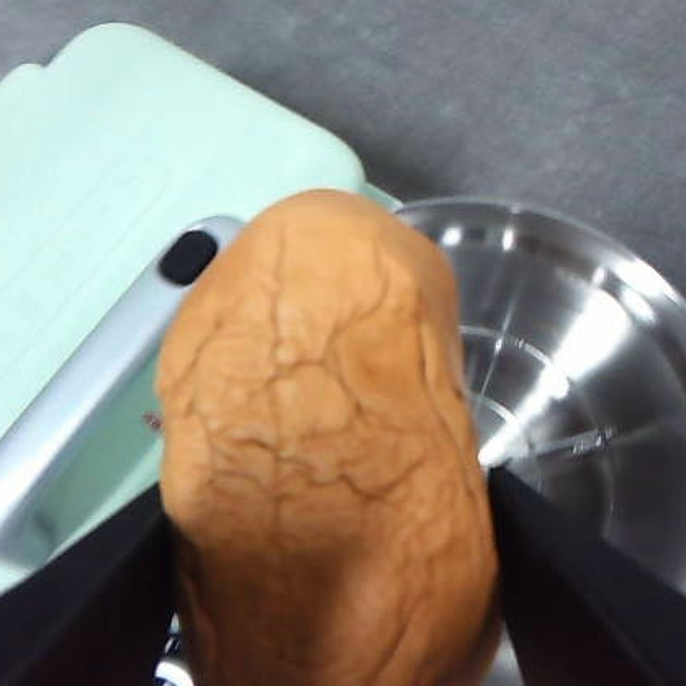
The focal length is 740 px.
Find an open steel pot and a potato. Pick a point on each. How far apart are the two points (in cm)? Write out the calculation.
Open steel pot: at (609, 395), depth ≈ 24.6 cm
Potato: at (324, 460), depth ≈ 10.2 cm
Offset in the image plane ≈ 9.3 cm
Depth offset = 24.6 − 10.2 = 14.4 cm
Total distance = √(offset in the image plane² + depth offset²) = √(9.3² + 14.4²) = 17.1 cm
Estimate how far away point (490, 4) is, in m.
0.438
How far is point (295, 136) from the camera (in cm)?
31.0
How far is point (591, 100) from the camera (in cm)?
40.8
